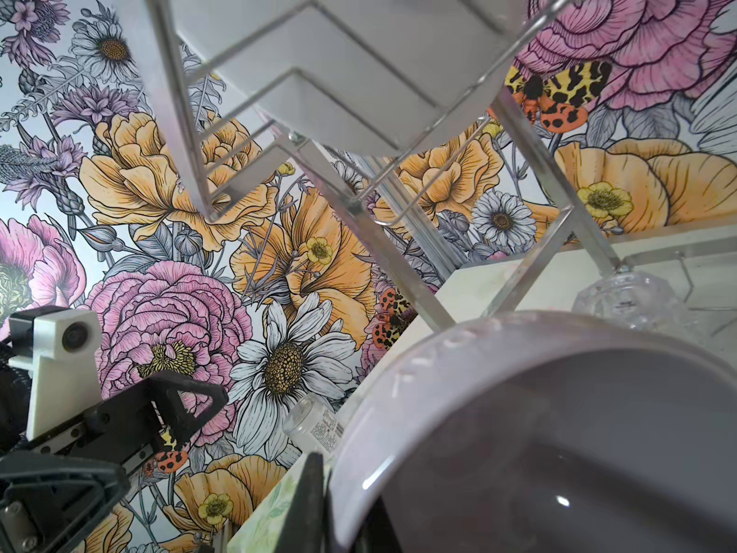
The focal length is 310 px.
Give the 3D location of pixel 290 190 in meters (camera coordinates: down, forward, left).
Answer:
(-0.177, 0.684, 0.178)

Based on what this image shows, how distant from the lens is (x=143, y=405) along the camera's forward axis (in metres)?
0.249

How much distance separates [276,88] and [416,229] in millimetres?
699

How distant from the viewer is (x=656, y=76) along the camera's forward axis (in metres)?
0.363

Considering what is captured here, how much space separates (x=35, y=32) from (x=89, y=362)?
68.0 cm

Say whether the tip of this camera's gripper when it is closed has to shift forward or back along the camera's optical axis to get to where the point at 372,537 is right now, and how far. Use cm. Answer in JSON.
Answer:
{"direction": "back", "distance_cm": 3.2}

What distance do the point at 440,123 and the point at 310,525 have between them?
13.5cm

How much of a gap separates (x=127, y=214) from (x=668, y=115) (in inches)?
31.61

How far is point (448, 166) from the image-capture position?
2.071 feet

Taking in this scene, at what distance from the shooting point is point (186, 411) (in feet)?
0.854

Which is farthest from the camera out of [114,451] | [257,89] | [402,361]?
[114,451]

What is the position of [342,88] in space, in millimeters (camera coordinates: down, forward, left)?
(-62, 112, 10)

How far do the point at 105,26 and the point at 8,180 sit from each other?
327 millimetres

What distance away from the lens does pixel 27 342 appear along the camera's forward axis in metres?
0.191

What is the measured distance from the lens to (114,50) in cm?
56.9

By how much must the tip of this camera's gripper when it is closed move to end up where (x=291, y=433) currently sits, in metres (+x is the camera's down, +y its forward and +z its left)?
(0.192, 0.404, 0.119)

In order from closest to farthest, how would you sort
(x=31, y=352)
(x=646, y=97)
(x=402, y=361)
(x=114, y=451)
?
(x=402, y=361)
(x=31, y=352)
(x=114, y=451)
(x=646, y=97)

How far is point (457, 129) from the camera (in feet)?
0.510

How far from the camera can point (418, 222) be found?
78.3 cm

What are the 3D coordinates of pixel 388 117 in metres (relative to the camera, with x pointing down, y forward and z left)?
(-0.056, 0.122, -0.007)

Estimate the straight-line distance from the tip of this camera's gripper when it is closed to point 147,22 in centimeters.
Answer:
10.7

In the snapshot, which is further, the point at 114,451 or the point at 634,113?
the point at 634,113

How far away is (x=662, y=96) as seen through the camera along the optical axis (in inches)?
14.57

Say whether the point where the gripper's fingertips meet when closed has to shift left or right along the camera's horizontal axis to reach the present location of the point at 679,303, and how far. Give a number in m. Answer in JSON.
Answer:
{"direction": "right", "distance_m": 0.183}

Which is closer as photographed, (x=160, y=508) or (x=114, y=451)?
(x=114, y=451)

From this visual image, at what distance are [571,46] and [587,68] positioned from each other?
3.0cm
